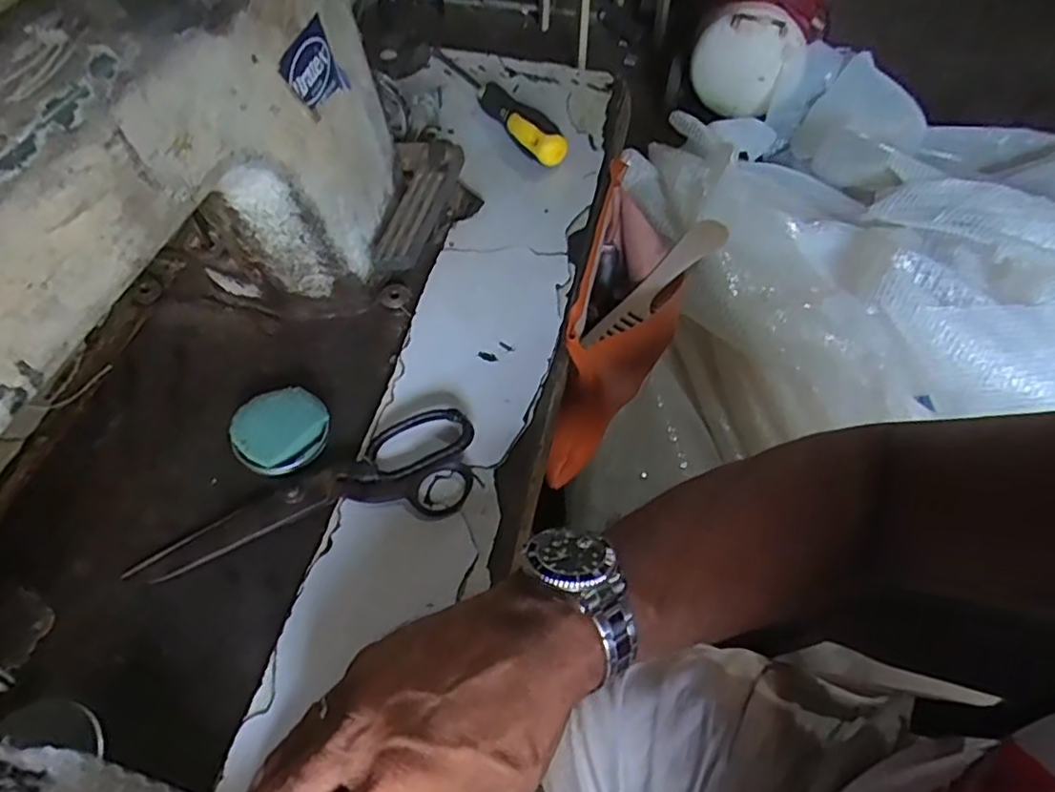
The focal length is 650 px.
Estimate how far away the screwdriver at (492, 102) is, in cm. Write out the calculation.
Edges: (439, 49), (556, 167)
Real size across the line of sight: about 14.2 cm
Apparent size = sqrt((556 - 439)^2 + (167 - 49)^2) = 166 px
Distance = focal length * real size / apparent size = 650 * 14.2 / 166 = 55.6 cm
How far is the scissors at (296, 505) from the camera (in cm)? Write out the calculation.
Edges: (121, 576), (467, 493)
Real size across the line of sight: about 19.7 cm
Apparent size = sqrt((467 - 121)^2 + (576 - 493)^2) = 356 px
Distance = focal length * real size / apparent size = 650 * 19.7 / 356 = 36.0 cm
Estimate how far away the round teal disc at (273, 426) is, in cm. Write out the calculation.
Edges: (228, 431), (329, 431)
Real size across the line of sight: about 6.0 cm
Apparent size = 329 - 228 = 101 px
Distance = focal length * real size / apparent size = 650 * 6.0 / 101 = 38.6 cm
